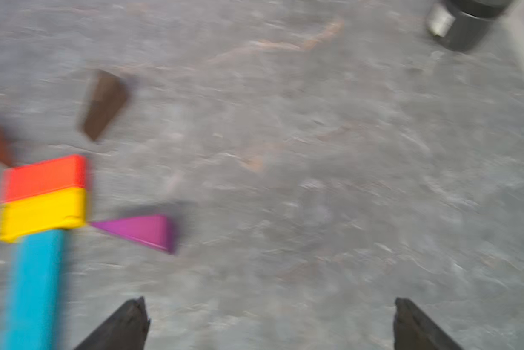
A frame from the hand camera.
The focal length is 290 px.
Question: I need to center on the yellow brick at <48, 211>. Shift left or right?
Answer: Left

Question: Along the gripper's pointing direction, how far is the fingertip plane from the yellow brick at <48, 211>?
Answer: 130 millimeters

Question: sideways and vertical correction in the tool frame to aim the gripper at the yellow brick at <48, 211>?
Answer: 179 millimeters to the left / 55 millimeters down

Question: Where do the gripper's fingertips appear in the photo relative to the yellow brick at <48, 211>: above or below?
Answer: Below

